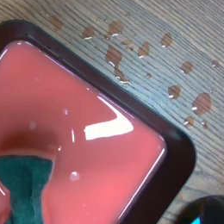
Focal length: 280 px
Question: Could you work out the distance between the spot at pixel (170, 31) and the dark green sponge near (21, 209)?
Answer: Roughly 20.1 cm

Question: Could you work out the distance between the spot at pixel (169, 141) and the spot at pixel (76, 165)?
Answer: Roughly 8.5 cm

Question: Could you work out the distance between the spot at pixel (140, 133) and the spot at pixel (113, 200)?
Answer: Roughly 6.6 cm

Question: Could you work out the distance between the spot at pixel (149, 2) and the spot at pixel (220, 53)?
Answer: Roughly 8.2 cm

